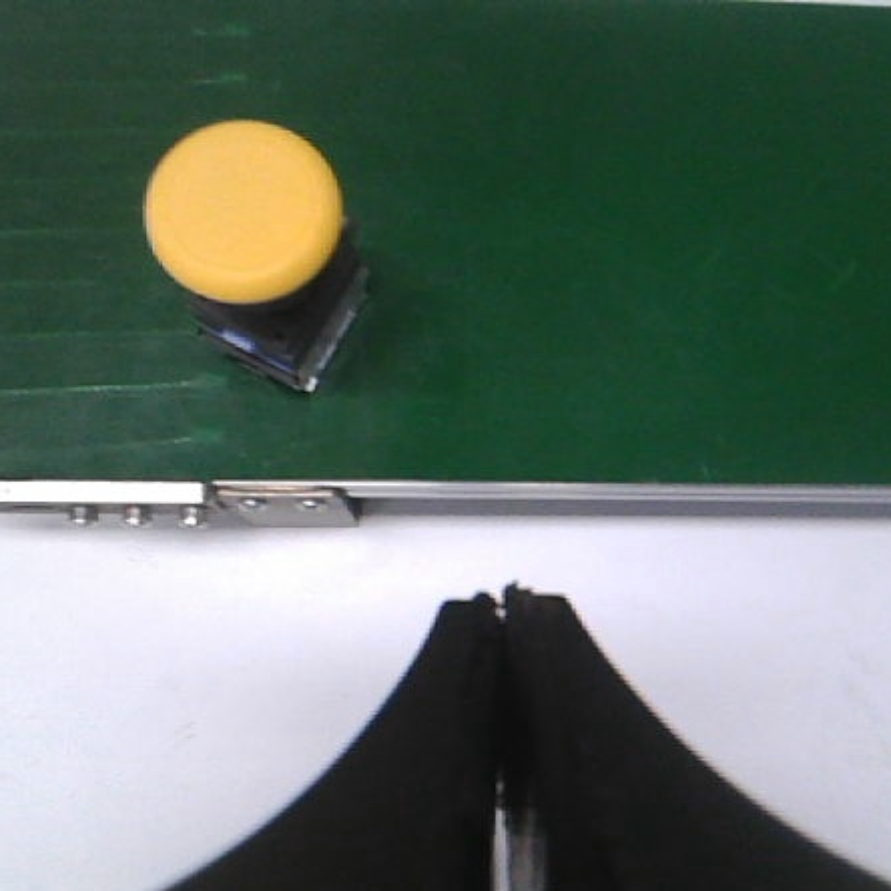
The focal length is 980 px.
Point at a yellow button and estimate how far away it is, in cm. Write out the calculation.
Position in the image: (243, 209)
Opposite edges: (145, 211), (342, 211)
Size in the image = 342 - 145 = 197 px
Real size ≈ 4.2 cm
Distance = focal length × real size / size in the image = 980 × 4.2 / 197 = 20.9 cm
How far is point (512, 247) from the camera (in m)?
0.277
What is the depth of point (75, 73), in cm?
27.9
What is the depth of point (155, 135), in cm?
27.7
